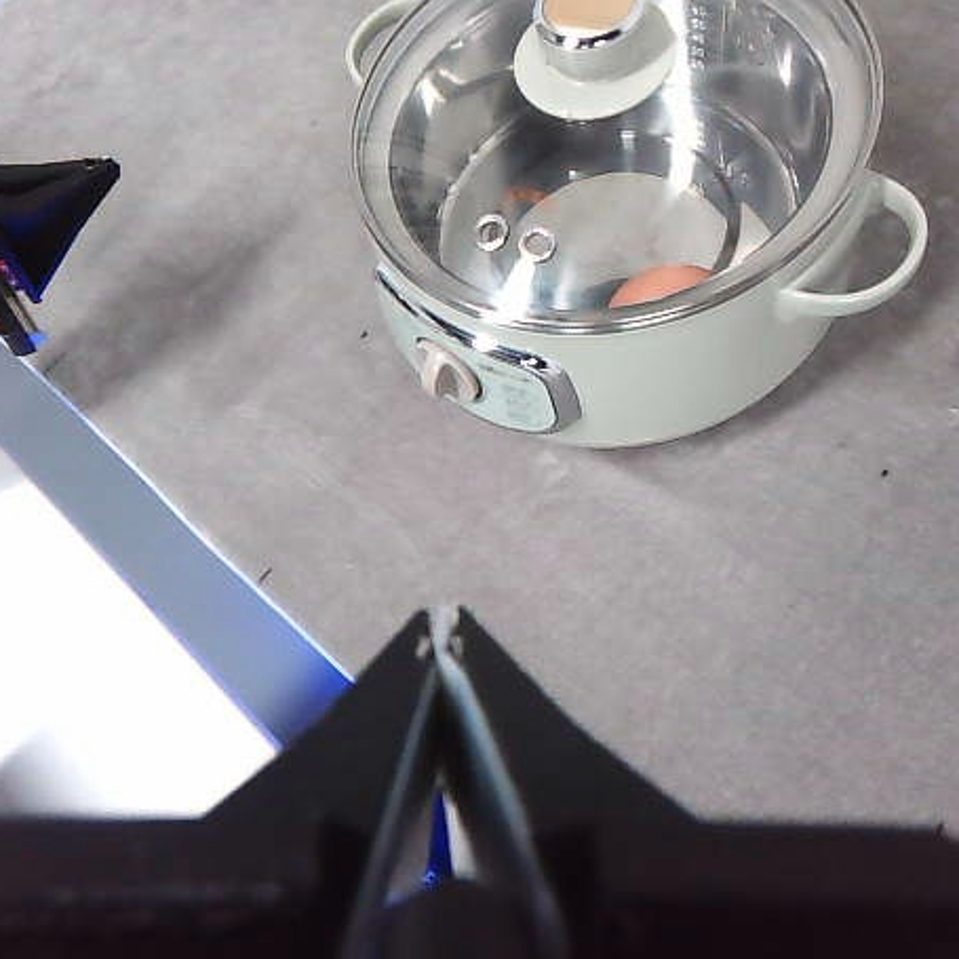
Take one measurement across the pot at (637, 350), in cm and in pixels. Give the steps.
Physical size ~ 22.3 cm
Edge pixels: (372, 247), (879, 120)
Size in pixels = sqrt((879 - 372)**2 + (247 - 120)**2) = 523 px
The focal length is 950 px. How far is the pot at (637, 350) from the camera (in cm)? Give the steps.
Distance from the camera = focal length * physical size / size in pixels = 950 * 22.3 / 523 = 40.5 cm
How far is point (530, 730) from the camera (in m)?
0.094
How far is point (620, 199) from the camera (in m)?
0.537
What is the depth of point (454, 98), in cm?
50.6
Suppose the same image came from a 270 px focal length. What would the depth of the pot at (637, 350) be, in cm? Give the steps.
Distance from the camera = focal length * physical size / size in pixels = 270 * 22.3 / 523 = 11.5 cm
